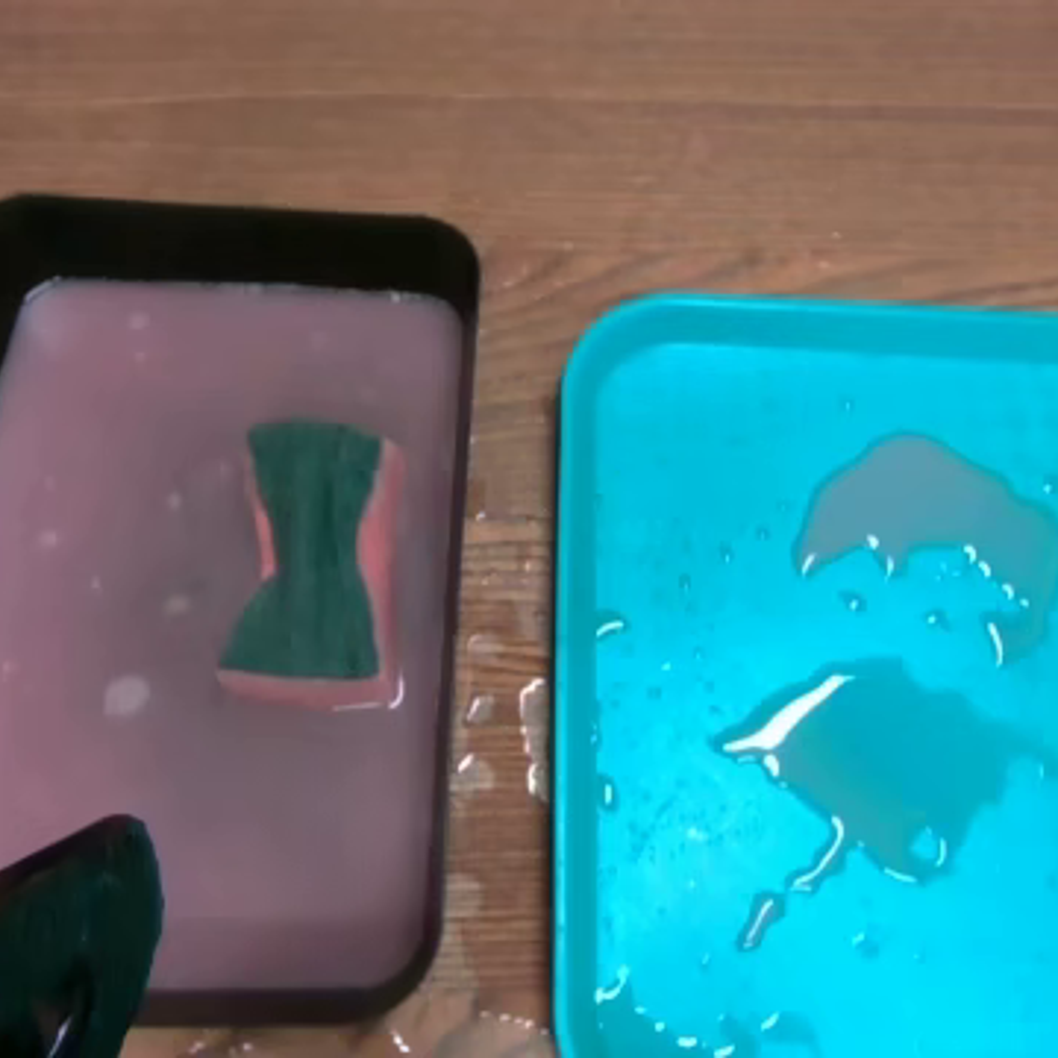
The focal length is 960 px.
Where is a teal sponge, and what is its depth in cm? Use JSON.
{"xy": [315, 559], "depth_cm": 30.5}
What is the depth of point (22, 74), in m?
0.414
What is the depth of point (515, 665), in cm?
32.8
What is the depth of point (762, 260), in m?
0.411
